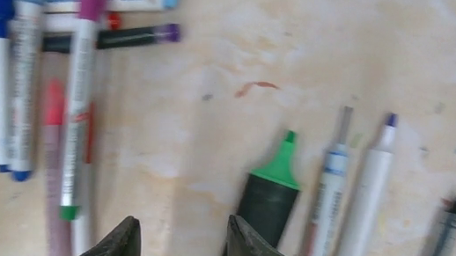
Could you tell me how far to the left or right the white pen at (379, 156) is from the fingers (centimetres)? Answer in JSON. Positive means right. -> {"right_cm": 9.6}
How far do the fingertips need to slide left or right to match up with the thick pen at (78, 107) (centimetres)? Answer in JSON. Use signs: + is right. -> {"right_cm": -5.3}
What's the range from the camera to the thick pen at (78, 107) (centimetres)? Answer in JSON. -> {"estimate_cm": 18.8}
